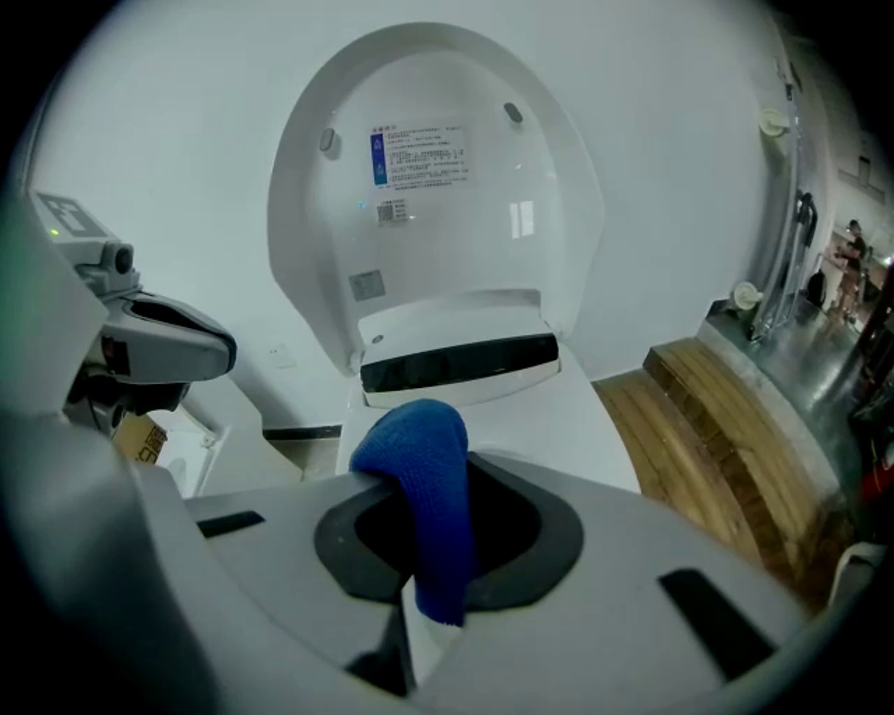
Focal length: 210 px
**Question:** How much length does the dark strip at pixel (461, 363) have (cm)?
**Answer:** around 29.7cm

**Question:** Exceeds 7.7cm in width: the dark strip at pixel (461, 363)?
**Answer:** no

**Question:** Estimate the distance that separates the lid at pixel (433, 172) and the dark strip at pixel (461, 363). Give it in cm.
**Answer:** around 27.8cm

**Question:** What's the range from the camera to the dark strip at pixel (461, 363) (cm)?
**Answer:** around 29.5cm

